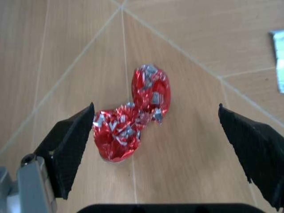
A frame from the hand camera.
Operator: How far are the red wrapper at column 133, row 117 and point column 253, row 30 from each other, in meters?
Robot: 0.245 m
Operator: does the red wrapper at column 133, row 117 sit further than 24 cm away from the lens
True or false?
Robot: False
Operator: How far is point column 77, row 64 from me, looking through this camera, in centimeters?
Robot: 25.1 cm
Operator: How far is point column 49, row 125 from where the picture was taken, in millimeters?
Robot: 223 mm
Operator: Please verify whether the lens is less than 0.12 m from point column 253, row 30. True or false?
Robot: False
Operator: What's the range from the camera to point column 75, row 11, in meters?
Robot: 0.287 m
